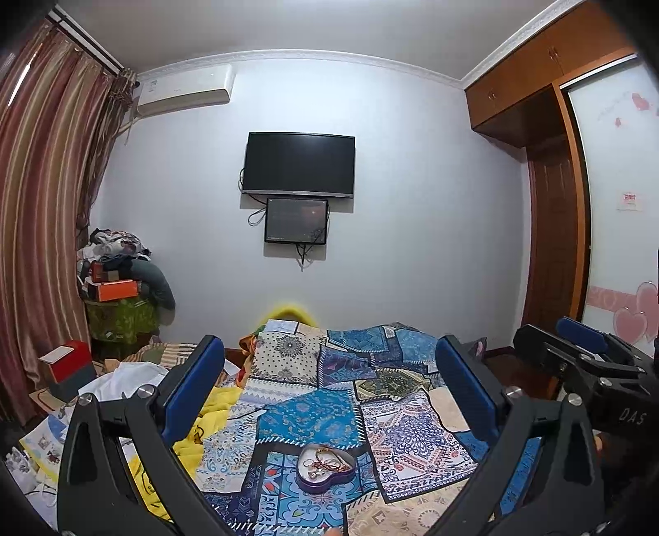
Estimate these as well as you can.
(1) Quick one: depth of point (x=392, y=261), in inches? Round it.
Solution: About 69 inches.
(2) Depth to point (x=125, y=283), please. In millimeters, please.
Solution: 1147 millimeters from the camera.
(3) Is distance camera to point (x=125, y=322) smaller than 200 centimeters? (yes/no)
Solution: yes
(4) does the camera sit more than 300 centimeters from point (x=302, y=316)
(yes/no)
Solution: no
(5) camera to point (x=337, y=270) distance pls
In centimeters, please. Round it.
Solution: Point (x=337, y=270) sits about 172 centimeters away.
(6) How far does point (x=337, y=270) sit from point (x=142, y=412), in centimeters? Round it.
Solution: Somewhere around 167 centimeters.
